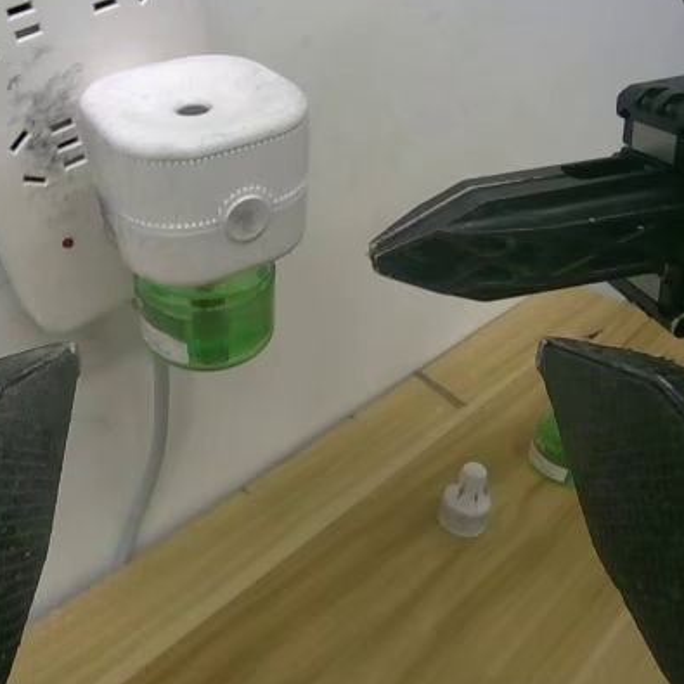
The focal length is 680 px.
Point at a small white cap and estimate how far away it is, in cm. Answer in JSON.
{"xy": [466, 497], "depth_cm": 35.7}
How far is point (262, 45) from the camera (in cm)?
26.1
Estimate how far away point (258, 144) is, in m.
0.16
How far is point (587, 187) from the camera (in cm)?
15.0
